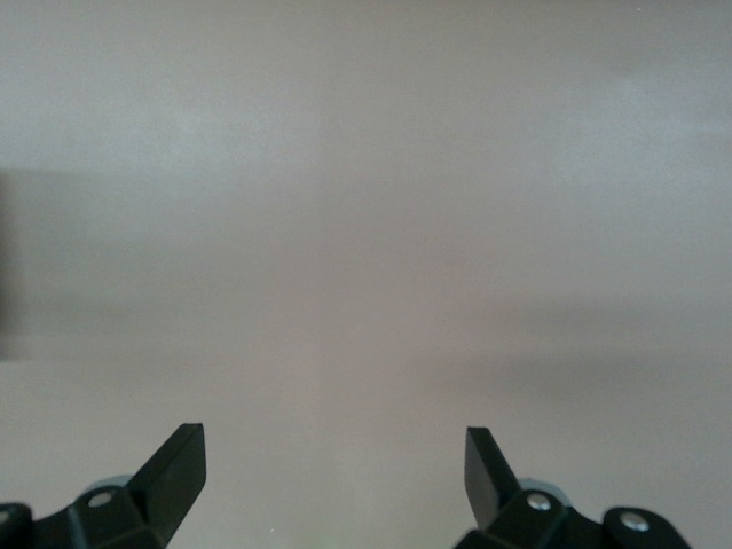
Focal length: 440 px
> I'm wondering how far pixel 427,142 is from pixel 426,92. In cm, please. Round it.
~6 cm
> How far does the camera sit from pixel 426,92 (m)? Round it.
~0.52 m
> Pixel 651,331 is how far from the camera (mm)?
~558 mm
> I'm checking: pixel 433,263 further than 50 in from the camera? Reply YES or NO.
NO
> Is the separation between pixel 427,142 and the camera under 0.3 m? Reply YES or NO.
NO
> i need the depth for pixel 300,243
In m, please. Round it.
~0.56 m
